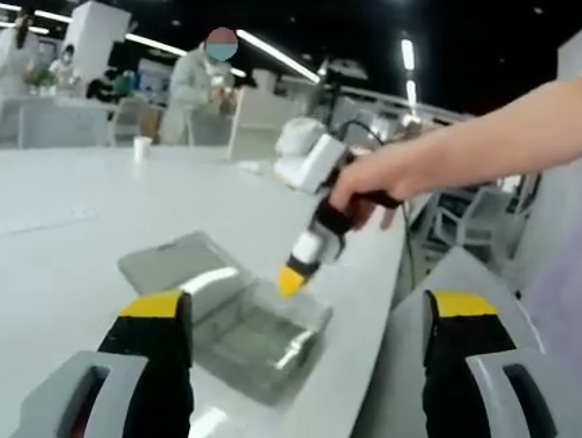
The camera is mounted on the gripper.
What is the true 3D distance from the surface at (x=131, y=358) to the surface at (x=166, y=338), in millimeters? They're about 15 millimetres apart.
What is the true 3D distance from the surface at (x=492, y=264) to the surface at (x=222, y=16), in millimeters? They're about 5188 millimetres apart.
What is the true 3D distance from the surface at (x=440, y=35) to the surface at (x=282, y=303), in millimeters? They're about 4144 millimetres apart.
Estimate the camera's range to the surface at (x=222, y=16). (in millimeters) Its depth is about 3809 millimetres.
Going by depth from the camera, is the surface at (x=440, y=35) the nearer one relative to the surface at (x=282, y=303)? Yes or no? No.
Which of the surface at (x=492, y=264) and the surface at (x=201, y=408) is the camera farther from? Looks like the surface at (x=492, y=264).
